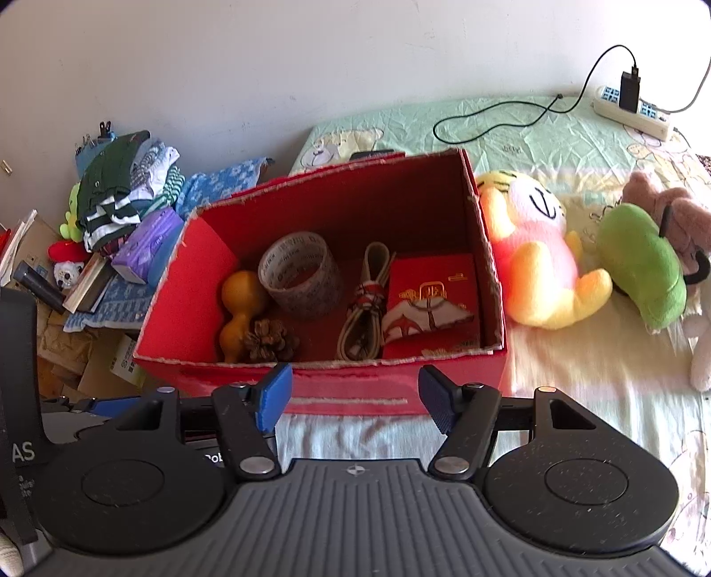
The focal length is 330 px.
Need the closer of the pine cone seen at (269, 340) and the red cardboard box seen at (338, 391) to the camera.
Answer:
the red cardboard box
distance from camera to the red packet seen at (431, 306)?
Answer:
25.5 centimeters
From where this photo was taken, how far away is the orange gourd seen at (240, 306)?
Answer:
34.8 centimeters
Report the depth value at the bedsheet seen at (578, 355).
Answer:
24.8 centimeters
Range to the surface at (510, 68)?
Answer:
47.7 centimeters
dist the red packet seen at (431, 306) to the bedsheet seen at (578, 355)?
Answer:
14.9 centimeters
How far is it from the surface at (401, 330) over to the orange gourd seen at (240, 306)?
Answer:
18.8 centimeters
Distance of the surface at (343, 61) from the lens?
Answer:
53.2 centimeters
